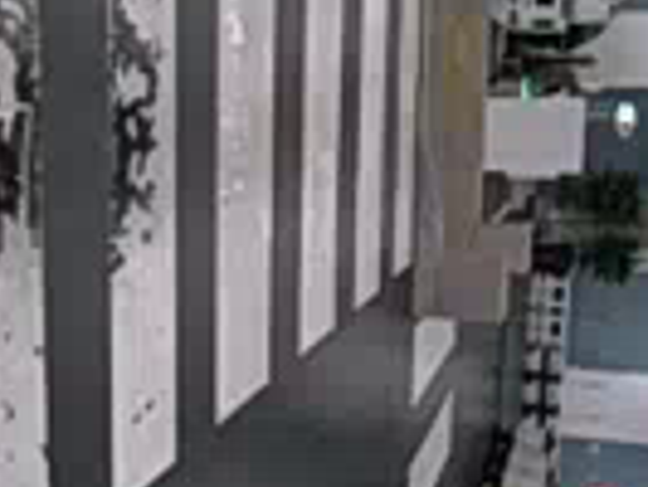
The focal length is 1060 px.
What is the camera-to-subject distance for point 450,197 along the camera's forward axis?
714.0cm

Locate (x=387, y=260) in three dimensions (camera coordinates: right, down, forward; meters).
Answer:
(0.322, 0.096, 5.796)

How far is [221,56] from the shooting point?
3178 millimetres

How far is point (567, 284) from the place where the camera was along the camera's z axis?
15.209 meters

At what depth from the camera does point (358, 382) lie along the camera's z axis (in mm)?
5351

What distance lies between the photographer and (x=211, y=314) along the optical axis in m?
3.215

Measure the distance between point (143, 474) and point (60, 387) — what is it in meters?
0.570

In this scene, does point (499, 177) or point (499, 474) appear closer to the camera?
point (499, 177)

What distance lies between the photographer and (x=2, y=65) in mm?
2007

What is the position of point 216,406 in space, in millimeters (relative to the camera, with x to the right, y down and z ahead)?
(-346, 519, 3328)

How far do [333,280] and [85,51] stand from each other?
250.3 cm

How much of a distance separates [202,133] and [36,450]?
46.41 inches

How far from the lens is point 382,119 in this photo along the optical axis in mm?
5468

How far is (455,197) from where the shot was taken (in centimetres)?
720.2

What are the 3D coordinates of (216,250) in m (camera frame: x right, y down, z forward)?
(-0.337, 0.024, 3.245)

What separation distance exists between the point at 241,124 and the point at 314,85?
2.906 feet

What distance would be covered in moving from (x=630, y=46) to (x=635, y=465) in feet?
18.651

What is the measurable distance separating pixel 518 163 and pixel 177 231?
6.343 meters

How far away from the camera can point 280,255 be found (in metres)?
3.901
